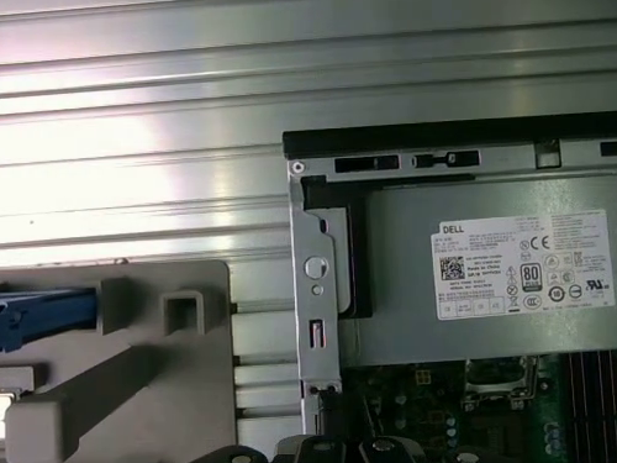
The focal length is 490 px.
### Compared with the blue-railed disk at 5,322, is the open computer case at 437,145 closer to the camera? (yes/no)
Yes.

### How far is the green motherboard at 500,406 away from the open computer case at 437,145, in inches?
9.1 inches.

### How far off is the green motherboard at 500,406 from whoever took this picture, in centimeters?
34.5 centimeters.

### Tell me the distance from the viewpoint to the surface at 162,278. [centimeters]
37.1 centimeters.

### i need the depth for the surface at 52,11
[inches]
15.1 inches.

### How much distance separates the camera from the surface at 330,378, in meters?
0.197 meters.

